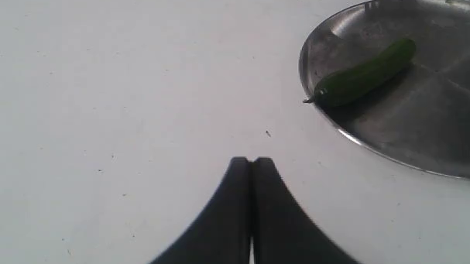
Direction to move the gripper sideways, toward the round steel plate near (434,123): right.
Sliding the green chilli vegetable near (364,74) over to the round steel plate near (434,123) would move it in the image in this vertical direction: down.
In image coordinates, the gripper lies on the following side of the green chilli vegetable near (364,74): left.
